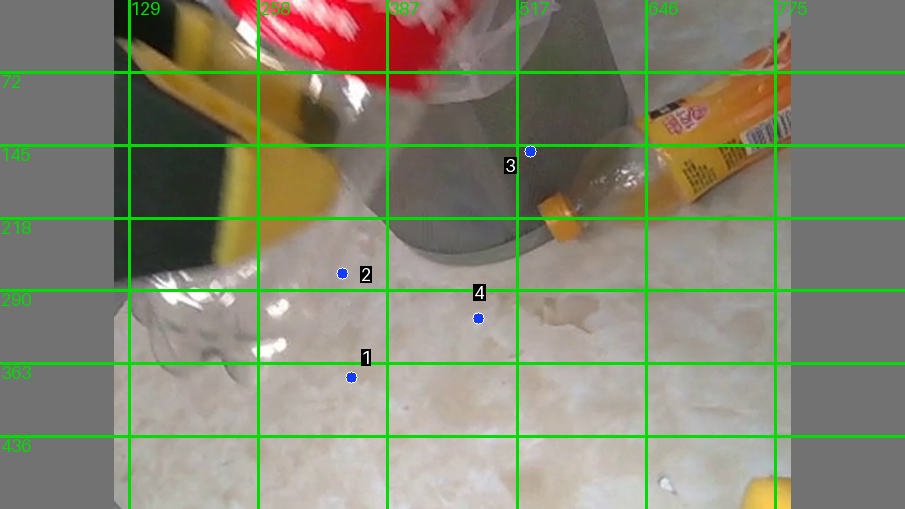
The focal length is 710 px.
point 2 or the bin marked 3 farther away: Point 2.
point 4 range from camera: 50 cm.
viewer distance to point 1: 52 cm.
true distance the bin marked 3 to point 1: 21 cm.
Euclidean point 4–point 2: 15 cm.
